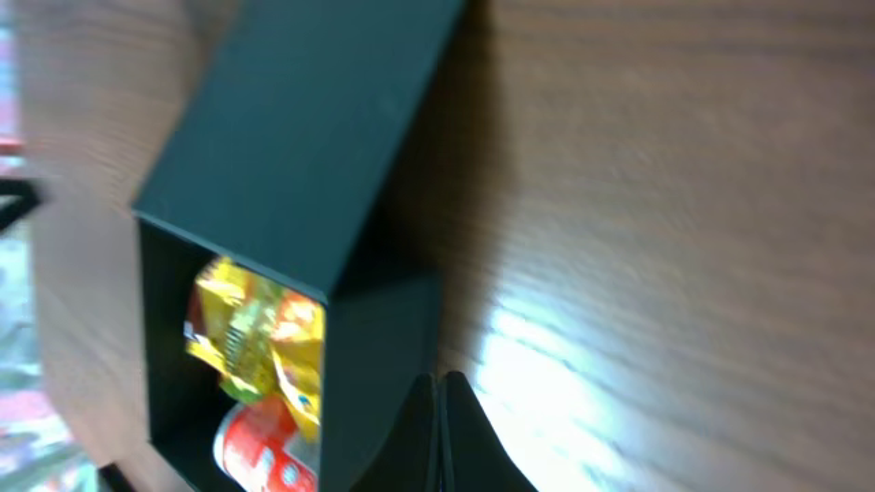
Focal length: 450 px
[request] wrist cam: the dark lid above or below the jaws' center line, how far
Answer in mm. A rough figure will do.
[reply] up 3
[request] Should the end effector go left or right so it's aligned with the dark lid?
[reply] left
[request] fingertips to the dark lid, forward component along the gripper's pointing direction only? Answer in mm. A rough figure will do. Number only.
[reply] 149
